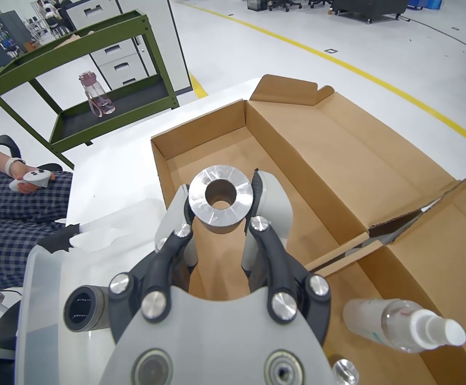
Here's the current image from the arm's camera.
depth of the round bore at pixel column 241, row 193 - 0.11 m.
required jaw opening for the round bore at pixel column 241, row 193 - 0.04 m.
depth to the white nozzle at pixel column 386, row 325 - 0.12 m.
